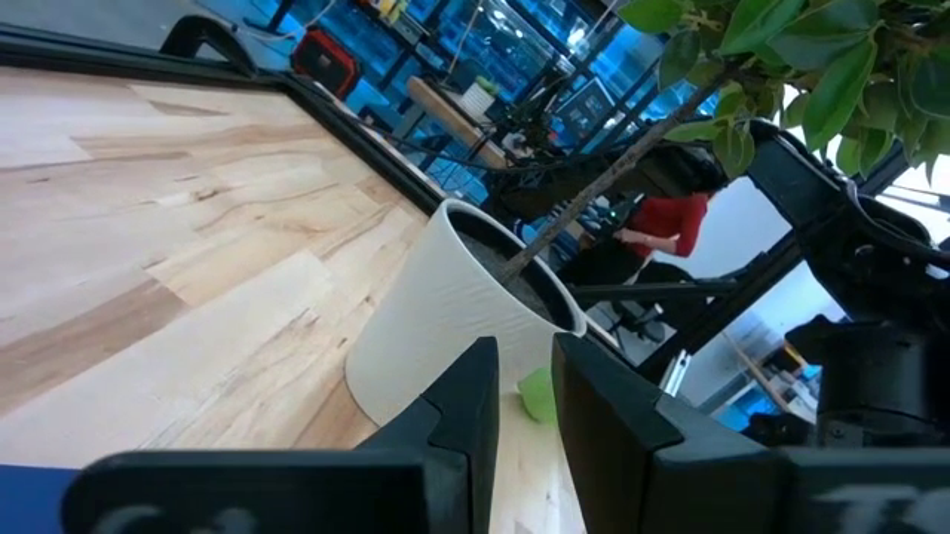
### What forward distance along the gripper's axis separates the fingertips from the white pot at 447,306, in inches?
6.5 in

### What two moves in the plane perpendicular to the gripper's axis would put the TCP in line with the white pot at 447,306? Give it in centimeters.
left by 3.0 cm; down by 6.2 cm

